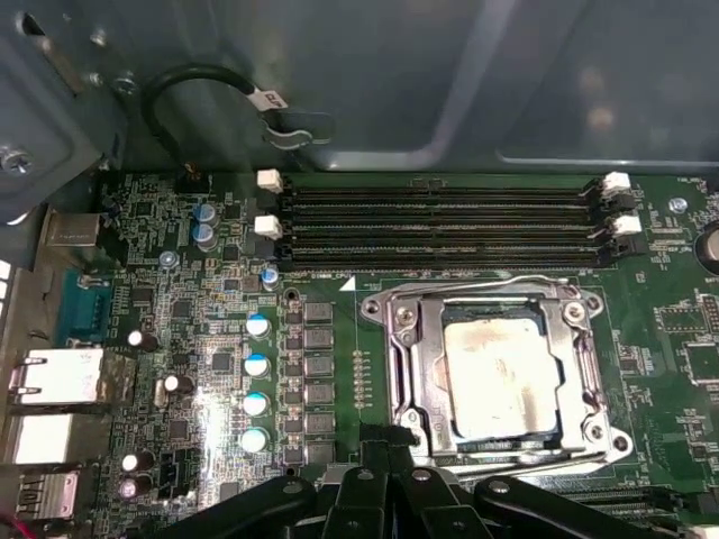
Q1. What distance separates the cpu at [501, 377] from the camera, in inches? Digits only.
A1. 6.7

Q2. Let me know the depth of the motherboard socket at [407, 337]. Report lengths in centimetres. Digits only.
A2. 17.6

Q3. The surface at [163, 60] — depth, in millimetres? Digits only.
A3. 140

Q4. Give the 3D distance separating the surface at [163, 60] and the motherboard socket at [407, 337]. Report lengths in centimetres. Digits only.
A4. 12.8

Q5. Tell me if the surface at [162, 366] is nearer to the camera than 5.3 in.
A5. no

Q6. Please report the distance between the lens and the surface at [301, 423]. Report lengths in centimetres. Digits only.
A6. 16.6

